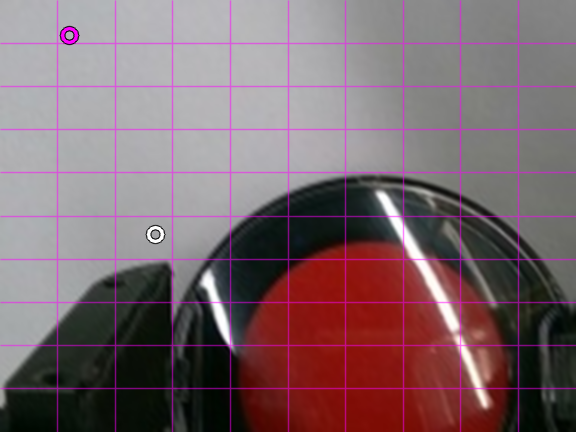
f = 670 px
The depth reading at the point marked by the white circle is 11.3 centimeters.
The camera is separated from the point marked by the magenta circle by 12.3 centimeters.
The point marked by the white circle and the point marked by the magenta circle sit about 4.1 centimeters from each other.
